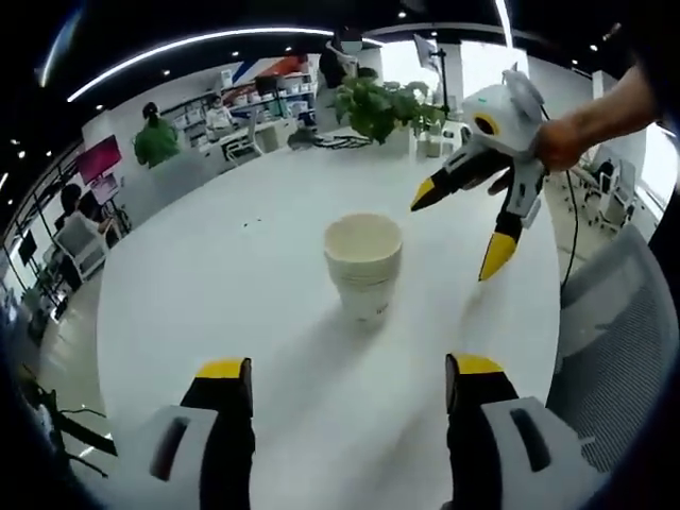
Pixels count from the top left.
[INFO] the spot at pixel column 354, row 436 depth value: 16.3 centimeters
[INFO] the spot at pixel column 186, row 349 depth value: 24.3 centimeters
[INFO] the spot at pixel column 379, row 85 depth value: 61.6 centimeters
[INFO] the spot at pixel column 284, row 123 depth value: 264.7 centimeters
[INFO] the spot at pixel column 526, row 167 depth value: 15.9 centimeters
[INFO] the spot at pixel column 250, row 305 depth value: 30.0 centimeters
